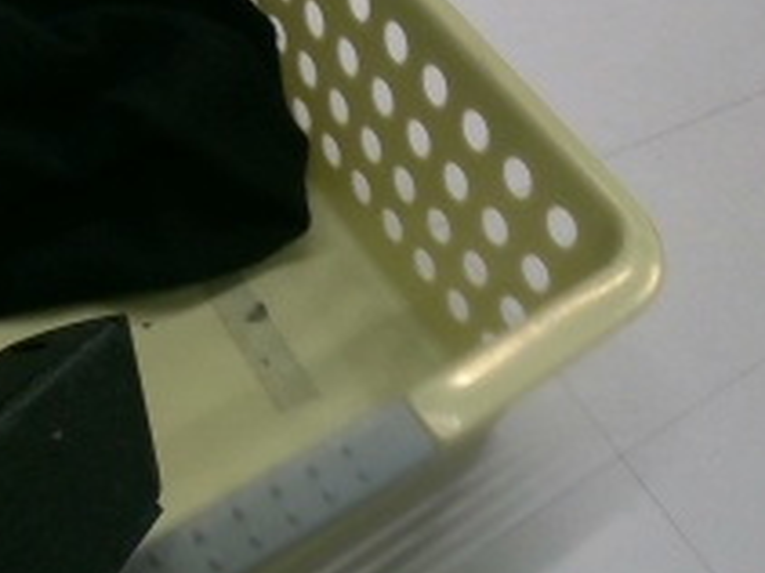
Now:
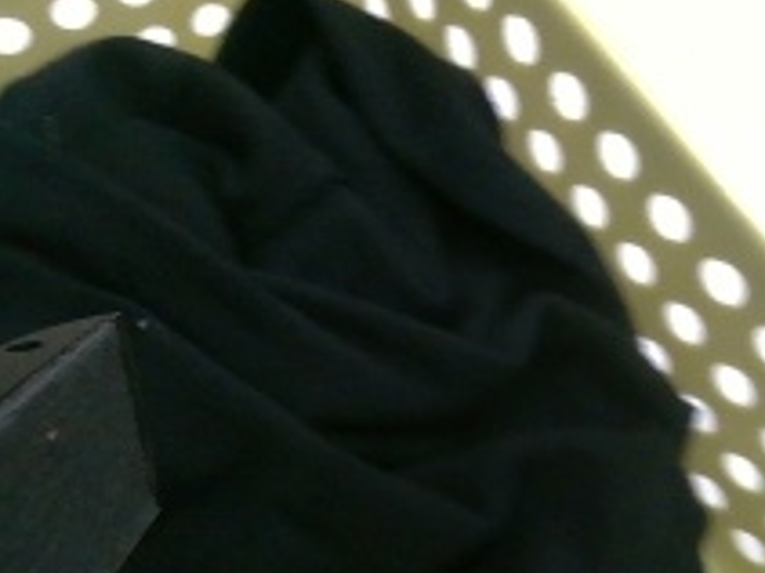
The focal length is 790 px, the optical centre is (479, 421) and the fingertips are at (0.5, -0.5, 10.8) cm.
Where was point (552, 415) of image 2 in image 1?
[150, 0]
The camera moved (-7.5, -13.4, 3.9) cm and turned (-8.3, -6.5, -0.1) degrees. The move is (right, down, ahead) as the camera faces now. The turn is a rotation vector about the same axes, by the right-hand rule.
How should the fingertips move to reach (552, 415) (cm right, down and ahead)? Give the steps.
Same point in image 1: (150, 0)
Lens distortion: small
With the camera's turn undone = (150, 0) rotated by (8.3, 6.5, 0.1) degrees = (227, -139)
Disparity in y = -139 − 415 = -554 px
Pixels from centre = -139 − 421 = -560 px
Depth = (focal length × move down − pixels from centre × move ahead) / disparity = (790 × (-13.4) − (-560) × 3.9) / (-554) = (-10586 − (-2184)) / (-554) = -8402 / (-554) = 15.2 cm
Right of the camera = (x − centre x) × depth / focal length = (552 − 479) × 15.2 / 790 = 1.4 cm
Down from the camera = (y − centre y) × depth / focal length = (415 − 421) × 15.2 / 790 = -0.1 cm
From the fingertips = (right, down, depth) − fingertips = (1.4, -0.1, 15.2) − (0.5, -0.5, 10.8) = (0.9, 0.4, 4.4) cm
Would the fingertips close on that exact spot? no
